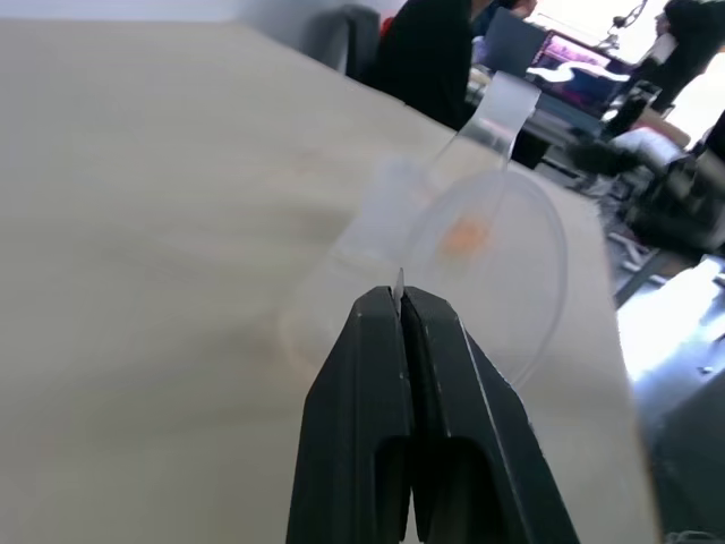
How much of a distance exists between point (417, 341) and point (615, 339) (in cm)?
41.7

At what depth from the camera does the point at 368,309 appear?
0.256 ft

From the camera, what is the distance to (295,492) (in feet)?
0.190

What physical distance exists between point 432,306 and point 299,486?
0.037 meters

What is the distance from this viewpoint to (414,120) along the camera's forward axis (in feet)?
2.631

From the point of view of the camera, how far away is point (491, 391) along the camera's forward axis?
2.53 inches

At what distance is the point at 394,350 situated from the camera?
0.068 meters

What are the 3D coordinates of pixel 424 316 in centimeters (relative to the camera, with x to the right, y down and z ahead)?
(1.0, 0.7, 7.6)

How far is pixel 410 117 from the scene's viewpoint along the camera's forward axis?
0.804 m

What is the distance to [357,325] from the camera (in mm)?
73

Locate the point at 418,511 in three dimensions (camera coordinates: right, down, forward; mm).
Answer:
(8, 36, 67)

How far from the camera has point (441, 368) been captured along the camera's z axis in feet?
0.215

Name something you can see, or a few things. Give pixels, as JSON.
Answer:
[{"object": "funnel", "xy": [489, 264]}]
